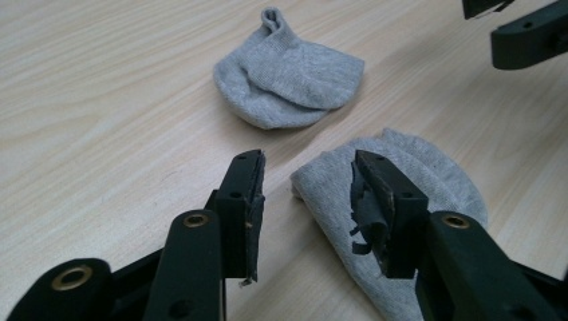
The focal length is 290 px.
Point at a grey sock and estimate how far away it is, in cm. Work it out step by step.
Location: (296, 68)
Opposite edges: (260, 43), (350, 97)
Size in the image = √((350 - 260)² + (97 - 43)²) = 105 px
True size ≈ 6.7 cm
Distance = focal length · true size / size in the image = 290 · 6.7 / 105 = 18.5 cm
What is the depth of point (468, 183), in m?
0.153
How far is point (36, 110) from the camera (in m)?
0.165
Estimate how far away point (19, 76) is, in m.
0.177
